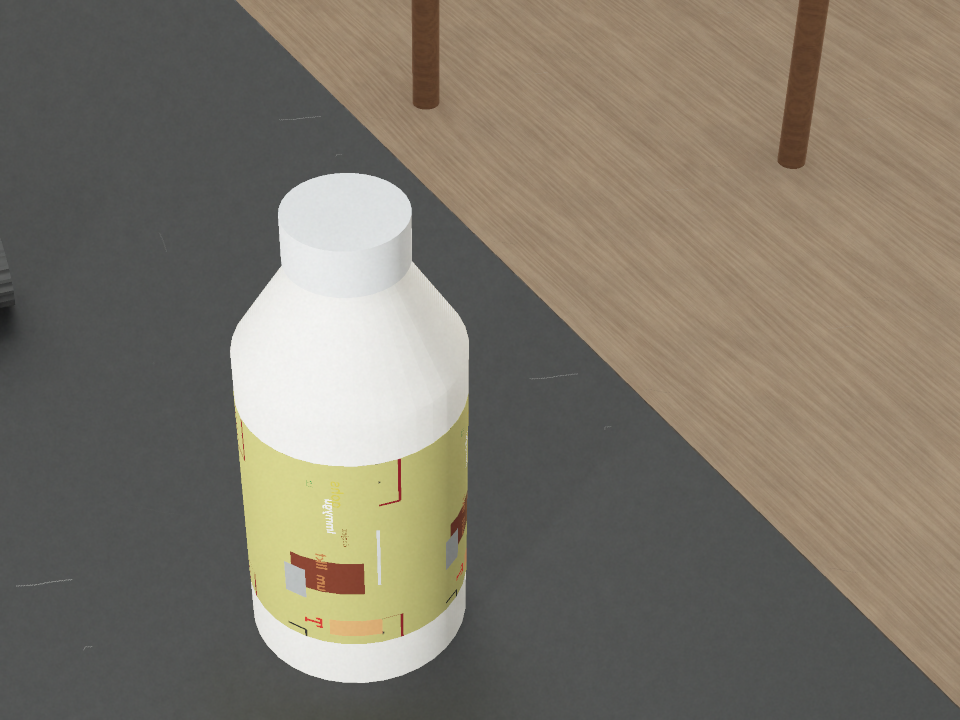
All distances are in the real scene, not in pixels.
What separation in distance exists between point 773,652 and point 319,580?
0.12 metres

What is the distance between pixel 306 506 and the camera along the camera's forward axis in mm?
459

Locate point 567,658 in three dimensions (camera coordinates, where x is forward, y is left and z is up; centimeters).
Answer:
(50.5, -2.3, -7.8)

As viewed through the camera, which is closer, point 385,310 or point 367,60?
point 385,310

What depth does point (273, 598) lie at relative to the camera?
49.0 cm

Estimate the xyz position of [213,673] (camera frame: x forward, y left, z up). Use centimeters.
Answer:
(50.0, 6.9, -8.1)

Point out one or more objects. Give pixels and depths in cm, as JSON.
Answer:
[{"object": "bottle", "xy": [353, 440], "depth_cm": 44.3}]

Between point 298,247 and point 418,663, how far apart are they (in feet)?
0.42

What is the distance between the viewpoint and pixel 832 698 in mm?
496

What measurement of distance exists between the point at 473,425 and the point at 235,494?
0.242ft

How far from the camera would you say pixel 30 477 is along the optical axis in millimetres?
554

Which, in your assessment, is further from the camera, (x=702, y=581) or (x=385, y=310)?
(x=702, y=581)

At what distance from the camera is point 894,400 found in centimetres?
166.3

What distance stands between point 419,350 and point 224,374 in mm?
159

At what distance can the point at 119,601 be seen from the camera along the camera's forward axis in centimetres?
51.8

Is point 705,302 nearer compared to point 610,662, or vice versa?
point 610,662

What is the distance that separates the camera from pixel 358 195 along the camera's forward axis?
17.35 inches

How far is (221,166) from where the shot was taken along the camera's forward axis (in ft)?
2.21
